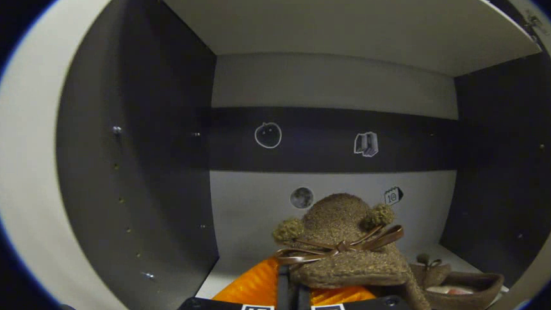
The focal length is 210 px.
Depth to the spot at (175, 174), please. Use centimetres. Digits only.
22.8
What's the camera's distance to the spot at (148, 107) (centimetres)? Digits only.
16.8
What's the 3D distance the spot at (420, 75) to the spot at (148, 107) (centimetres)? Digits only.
42.7
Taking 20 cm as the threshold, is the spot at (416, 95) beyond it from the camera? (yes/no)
yes
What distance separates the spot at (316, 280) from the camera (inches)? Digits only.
3.6
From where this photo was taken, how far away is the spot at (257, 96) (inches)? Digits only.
12.8
